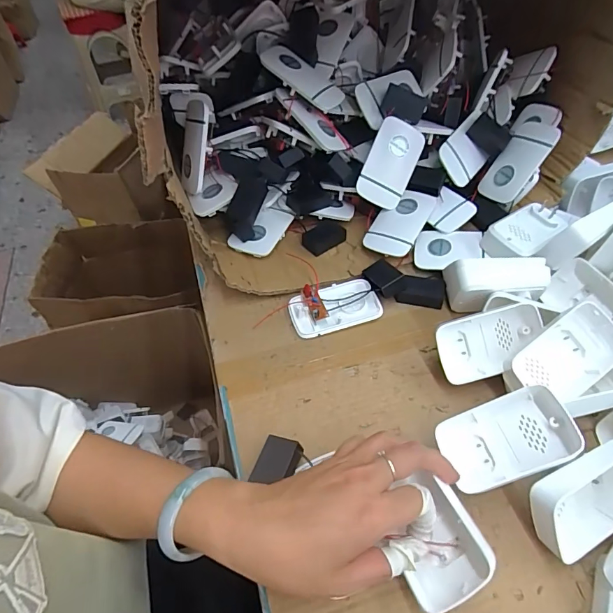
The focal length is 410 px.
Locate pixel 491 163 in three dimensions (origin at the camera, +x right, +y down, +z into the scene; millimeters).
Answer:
(239, -183, 528)

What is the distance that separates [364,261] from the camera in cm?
49.8

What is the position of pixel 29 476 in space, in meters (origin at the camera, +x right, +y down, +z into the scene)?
(-0.192, 0.118, 0.290)

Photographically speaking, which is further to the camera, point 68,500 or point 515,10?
point 515,10

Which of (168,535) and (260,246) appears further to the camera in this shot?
(260,246)

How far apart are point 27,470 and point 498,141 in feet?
1.919

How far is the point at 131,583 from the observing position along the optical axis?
31.4 centimetres

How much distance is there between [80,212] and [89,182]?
6.31 inches

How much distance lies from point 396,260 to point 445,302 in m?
0.081

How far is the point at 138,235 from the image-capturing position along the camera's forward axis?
1226mm

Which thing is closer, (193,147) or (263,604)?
(263,604)

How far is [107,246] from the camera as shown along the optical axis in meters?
1.242

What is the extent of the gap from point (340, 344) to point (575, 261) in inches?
10.34

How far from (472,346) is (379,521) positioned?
213 millimetres

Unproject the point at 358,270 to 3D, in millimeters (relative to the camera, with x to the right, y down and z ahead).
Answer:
(63, -42, 493)

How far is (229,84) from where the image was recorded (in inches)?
21.20

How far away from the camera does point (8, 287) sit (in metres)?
1.579

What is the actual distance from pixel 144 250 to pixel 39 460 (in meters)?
1.045

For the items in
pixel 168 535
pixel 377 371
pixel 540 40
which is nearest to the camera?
pixel 168 535

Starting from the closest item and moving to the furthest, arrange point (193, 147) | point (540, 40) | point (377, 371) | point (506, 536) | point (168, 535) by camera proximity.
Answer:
point (168, 535), point (506, 536), point (377, 371), point (193, 147), point (540, 40)

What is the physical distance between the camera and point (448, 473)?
29.1 centimetres

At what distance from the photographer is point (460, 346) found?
0.394 m

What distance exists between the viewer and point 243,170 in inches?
19.06
